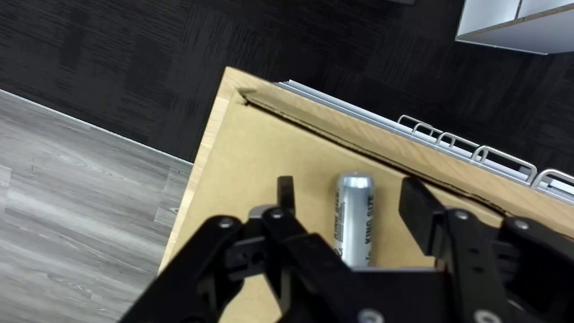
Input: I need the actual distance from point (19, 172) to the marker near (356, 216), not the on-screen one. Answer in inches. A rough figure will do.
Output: around 57 in
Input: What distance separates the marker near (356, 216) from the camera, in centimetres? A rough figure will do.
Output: around 17 cm
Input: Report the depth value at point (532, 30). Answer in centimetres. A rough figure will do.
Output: around 82 cm
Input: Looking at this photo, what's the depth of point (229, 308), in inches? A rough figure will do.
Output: around 8 in
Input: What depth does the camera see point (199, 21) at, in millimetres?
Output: around 1055 mm
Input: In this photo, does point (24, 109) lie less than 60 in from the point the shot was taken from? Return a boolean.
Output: true
